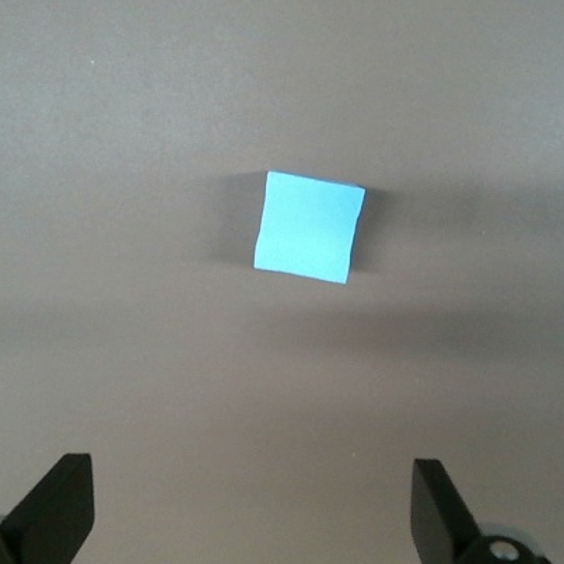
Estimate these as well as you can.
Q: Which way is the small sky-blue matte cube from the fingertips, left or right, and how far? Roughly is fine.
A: right by 2 centimeters
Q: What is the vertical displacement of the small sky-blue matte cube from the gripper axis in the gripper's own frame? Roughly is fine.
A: up by 9 centimeters
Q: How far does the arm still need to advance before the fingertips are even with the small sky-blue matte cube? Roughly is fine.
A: 18 centimeters
